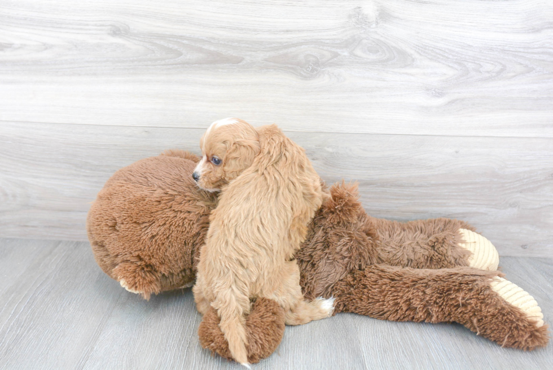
### What is the depth value of the brown teddy bear?
70.4 cm

### The spot at pixel [319, 69] to the puppy at [255, 226], how far?
30.4 cm

### What's the spatial distance between the spot at pixel [273, 32] and the brown teddy bear at [330, 259]?
36.2 cm

### Camera-to-spot at pixel [319, 69] range?
78.7 cm

### Find the depth of the puppy at [255, 226].
62.3 cm

### how far away is the spot at pixel [363, 270] from the spot at pixel [421, 120]
27.4 cm

### please estimate depth for the spot at pixel [273, 32]
77.8 cm

### Depth reading at the spot at pixel [421, 120]?
80.9 cm

